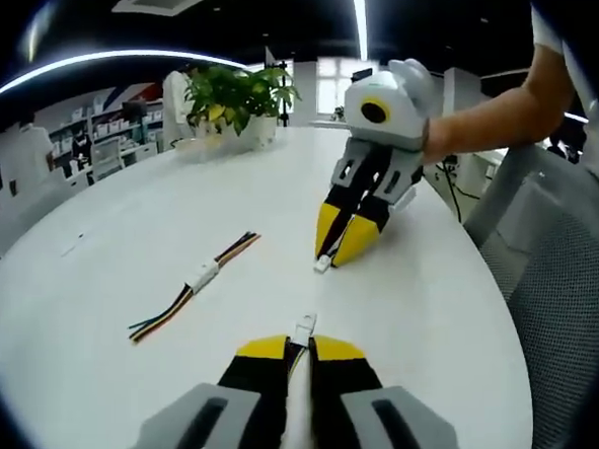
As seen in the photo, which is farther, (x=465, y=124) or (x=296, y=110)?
(x=296, y=110)

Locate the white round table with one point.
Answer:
(134, 390)

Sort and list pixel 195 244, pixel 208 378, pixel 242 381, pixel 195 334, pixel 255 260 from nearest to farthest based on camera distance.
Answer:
pixel 242 381 < pixel 208 378 < pixel 195 334 < pixel 255 260 < pixel 195 244

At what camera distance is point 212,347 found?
113 millimetres

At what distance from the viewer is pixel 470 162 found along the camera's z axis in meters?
2.47

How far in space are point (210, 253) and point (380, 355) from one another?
17.5 cm

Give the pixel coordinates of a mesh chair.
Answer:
(570, 279)

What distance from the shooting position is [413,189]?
0.17 metres

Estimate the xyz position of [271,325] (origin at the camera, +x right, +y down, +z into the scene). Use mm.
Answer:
(-19, 68, 132)

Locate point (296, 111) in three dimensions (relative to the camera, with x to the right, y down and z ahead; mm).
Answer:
(-90, -2908, 4996)

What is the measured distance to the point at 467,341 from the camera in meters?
0.10

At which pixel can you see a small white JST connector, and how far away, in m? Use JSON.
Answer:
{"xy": [304, 327], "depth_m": 0.127}

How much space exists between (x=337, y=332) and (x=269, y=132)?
67.9cm

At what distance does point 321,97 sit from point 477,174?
3944mm

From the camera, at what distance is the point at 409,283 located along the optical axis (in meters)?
0.16

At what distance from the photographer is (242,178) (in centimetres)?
40.9

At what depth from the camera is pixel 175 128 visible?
3.756ft

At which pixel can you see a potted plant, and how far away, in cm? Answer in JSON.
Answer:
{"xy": [235, 96], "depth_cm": 56.2}

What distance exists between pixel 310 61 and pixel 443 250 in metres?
5.87

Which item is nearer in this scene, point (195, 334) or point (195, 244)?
point (195, 334)

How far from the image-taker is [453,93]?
9.926 feet
